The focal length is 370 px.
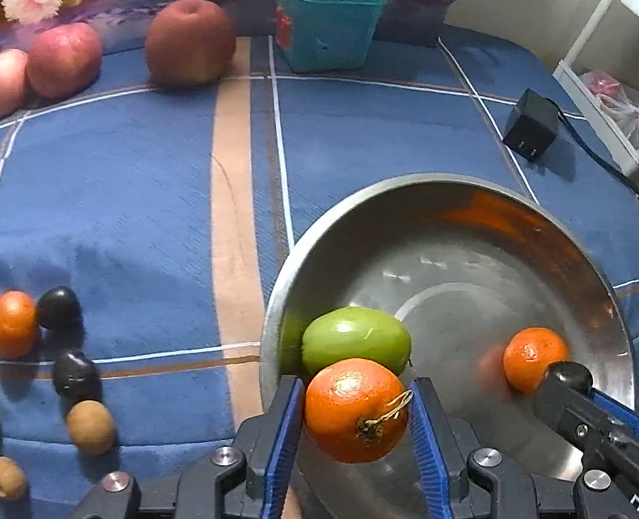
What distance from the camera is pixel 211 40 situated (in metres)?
0.248

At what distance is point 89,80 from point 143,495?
1.156ft

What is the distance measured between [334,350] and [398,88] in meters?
0.257

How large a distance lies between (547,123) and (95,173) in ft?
1.198

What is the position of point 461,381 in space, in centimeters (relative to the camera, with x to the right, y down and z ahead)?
(8.0, 6.9, 19.3)

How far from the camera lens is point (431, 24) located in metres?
0.348

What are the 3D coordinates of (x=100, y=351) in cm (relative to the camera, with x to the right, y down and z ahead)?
(-12.1, 4.7, 17.4)

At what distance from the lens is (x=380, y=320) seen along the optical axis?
169mm

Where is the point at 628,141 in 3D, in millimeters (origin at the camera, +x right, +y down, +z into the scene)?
(414, -174, 360)

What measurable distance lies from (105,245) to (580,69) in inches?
26.44

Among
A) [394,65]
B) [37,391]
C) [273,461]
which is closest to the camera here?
[273,461]

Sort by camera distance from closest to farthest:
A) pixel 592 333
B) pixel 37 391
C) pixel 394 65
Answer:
1. pixel 37 391
2. pixel 592 333
3. pixel 394 65

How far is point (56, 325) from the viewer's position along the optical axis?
6.43 inches

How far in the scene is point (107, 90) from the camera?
27.2cm

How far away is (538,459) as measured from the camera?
172 millimetres

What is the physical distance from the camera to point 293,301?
0.173 metres

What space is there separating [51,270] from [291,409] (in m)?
0.188

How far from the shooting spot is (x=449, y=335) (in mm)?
206

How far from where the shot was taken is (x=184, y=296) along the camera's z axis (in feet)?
0.634

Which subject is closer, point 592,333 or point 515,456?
point 515,456

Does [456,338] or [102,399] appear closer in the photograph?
[102,399]

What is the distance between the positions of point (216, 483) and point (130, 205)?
0.648 ft

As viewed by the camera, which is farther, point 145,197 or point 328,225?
point 145,197
